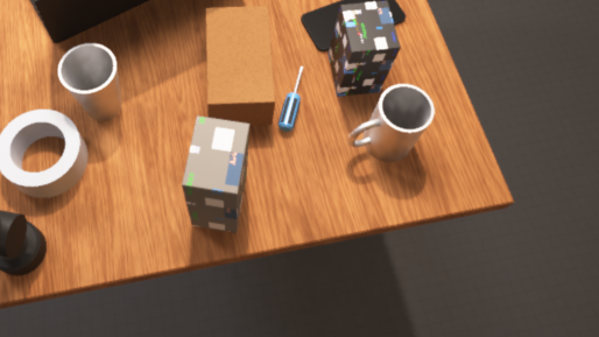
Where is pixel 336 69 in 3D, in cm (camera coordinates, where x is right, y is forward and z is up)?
(5.2, 83.3, 14.6)

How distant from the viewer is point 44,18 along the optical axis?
2.305 ft

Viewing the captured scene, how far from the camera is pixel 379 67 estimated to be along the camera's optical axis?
2.581 ft

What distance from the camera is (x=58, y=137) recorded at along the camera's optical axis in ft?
2.548

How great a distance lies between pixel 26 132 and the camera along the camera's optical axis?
739 millimetres

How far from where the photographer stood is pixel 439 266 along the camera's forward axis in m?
1.571

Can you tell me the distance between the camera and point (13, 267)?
670 mm

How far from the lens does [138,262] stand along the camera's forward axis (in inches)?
28.57

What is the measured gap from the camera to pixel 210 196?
24.64 inches

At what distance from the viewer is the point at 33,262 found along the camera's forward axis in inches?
26.95
